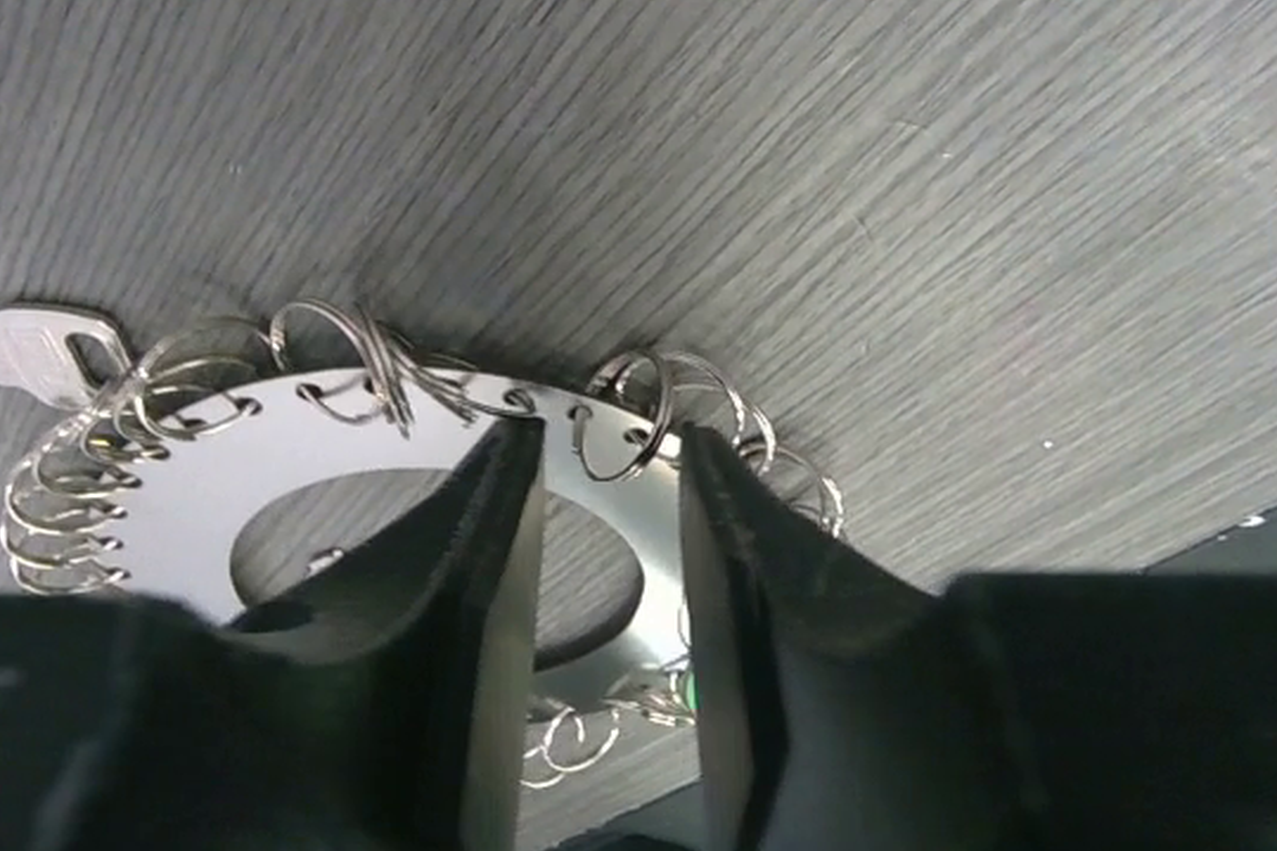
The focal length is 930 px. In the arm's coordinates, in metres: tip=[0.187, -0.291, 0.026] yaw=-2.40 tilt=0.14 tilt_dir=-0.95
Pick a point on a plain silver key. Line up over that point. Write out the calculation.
Plain silver key: pixel (24, 352)
Spot straight below the gripper: (608, 386)
Error right in the image ≈ -0.097 m
Error up in the image ≈ 0.007 m
Image right, in the arm's axes = (cos(yaw), sin(yaw)) = (cos(-2.40), sin(-2.40)) = (-0.737, -0.675)
Image up, in the arm's axes = (-sin(yaw), cos(yaw)) = (0.675, -0.737)
Move = error right × image right + error up × image up = -0.097 × (-0.737, -0.675) + 0.007 × (0.675, -0.737) = (0.076, 0.060) m
New position = tip + move = (0.187, -0.291) + (0.076, 0.060) = (0.263, -0.231) m
Length of the move = √(0.076² + 0.060²) = 0.097 m
Lined up already (within 0.02 m)? 0.097 ≥ 0.02, so no
